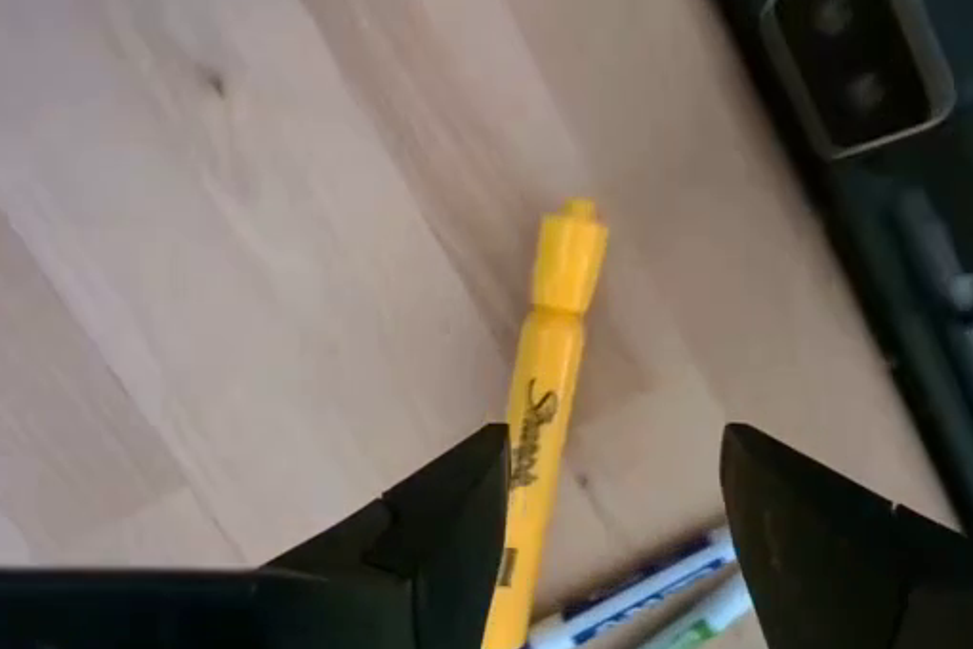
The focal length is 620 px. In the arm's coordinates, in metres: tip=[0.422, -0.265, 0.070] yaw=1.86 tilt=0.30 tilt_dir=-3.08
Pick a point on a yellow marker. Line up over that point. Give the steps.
Yellow marker: pixel (542, 407)
Spot straight below the gripper: (581, 400)
Gap right in the image ≈ -0.012 m
Gap up in the image ≈ 0.001 m
Image right, in the arm's axes = (cos(yaw), sin(yaw)) = (cos(1.86), sin(1.86)) = (-0.285, 0.958)
Image up, in the arm's axes = (-sin(yaw), cos(yaw)) = (-0.958, -0.285)
Move = gap right * image right + gap up * image up = -0.012 * (-0.285, 0.958) + 0.001 * (-0.958, -0.285) = (0.002, -0.012) m
Goal = tip + move = (0.422, -0.265) + (0.002, -0.012) = (0.424, -0.277) m
Distance to move = sqrt(0.002^2 + (-0.012)^2) = 0.012 m
Already lined up (within 0.02 m)? 0.012 < 0.02, so yes
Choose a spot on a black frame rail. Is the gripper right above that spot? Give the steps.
Black frame rail: pixel (922, 338)
Spot straight below the gripper: (581, 400)
Gap right in the image ≈ 0.101 m
Gap up in the image ≈ 0.018 m
Image right, in the arm's axes = (cos(yaw), sin(yaw)) = (cos(1.86), sin(1.86)) = (-0.285, 0.958)
Image up, in the arm's axes = (-sin(yaw), cos(yaw)) = (-0.958, -0.285)
Move = gap right * image right + gap up * image up = 0.101 * (-0.285, 0.958) + 0.018 * (-0.958, -0.285) = (-0.046, 0.092) m
Goal = tip + move = (0.422, -0.265) + (-0.046, 0.092) = (0.376, -0.173) m
Distance to move = sqrt((-0.046)^2 + 0.092^2) = 0.103 m
Lined up (within 0.02 m)? 0.103 >= 0.02, so no
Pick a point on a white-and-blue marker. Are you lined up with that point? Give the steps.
White-and-blue marker: pixel (632, 594)
Spot straight below the gripper: (581, 400)
Gap right in the image ≈ 0.014 m
Gap up in the image ≈ -0.055 m
Image right, in the arm's axes = (cos(yaw), sin(yaw)) = (cos(1.86), sin(1.86)) = (-0.285, 0.958)
Image up, in the arm's axes = (-sin(yaw), cos(yaw)) = (-0.958, -0.285)
Move = gap right * image right + gap up * image up = 0.014 * (-0.285, 0.958) + (-0.055) * (-0.958, -0.285) = (0.049, 0.029) m
Goal = tip + move = (0.422, -0.265) + (0.049, 0.029) = (0.471, -0.236) m
Distance to move = sqrt(0.049^2 + 0.029^2) = 0.057 m
Lined up (within 0.02 m)? 0.057 >= 0.02, so no
